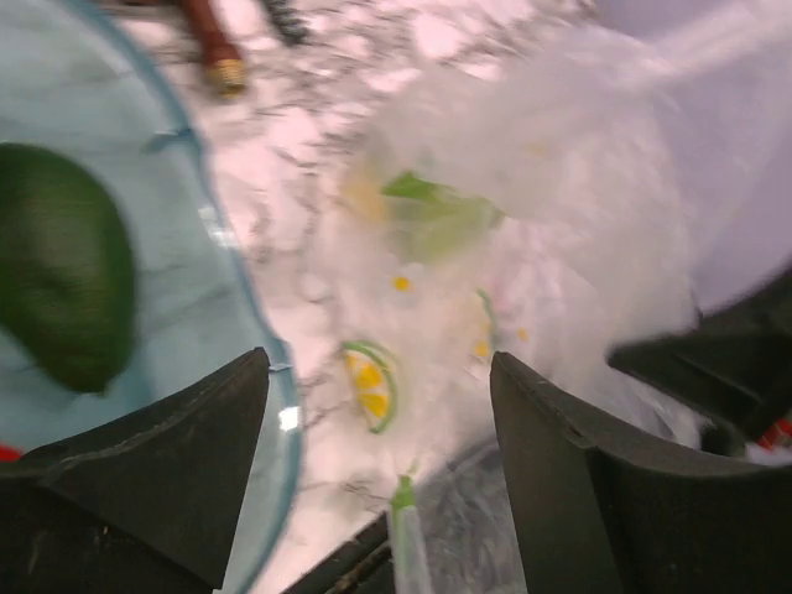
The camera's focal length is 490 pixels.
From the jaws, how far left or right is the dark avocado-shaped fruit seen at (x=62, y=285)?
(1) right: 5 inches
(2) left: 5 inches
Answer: 2
